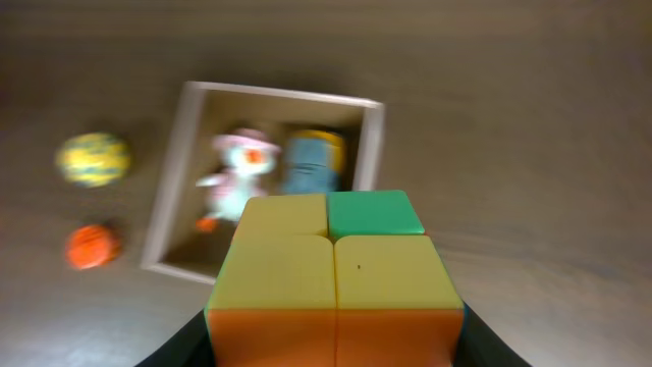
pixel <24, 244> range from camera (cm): 46
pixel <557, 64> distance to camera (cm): 38
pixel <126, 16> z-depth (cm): 50
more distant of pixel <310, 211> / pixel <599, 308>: pixel <599, 308>
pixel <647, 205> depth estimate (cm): 34
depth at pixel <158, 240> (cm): 32
